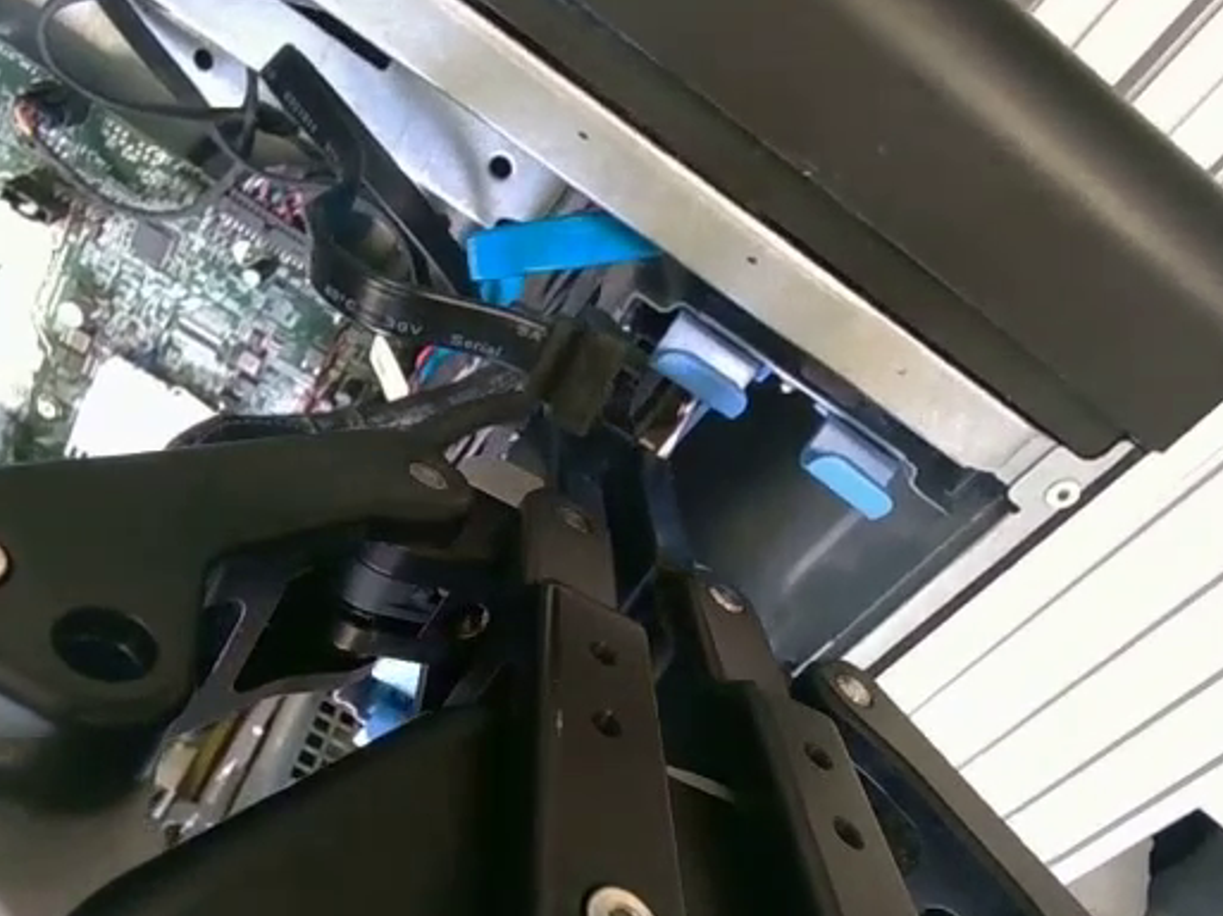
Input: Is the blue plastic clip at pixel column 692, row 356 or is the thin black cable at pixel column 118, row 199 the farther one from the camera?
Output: the thin black cable
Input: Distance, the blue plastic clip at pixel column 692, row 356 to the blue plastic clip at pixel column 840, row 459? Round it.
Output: 0.03 m
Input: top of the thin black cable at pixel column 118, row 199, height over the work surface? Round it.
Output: 0.03 m
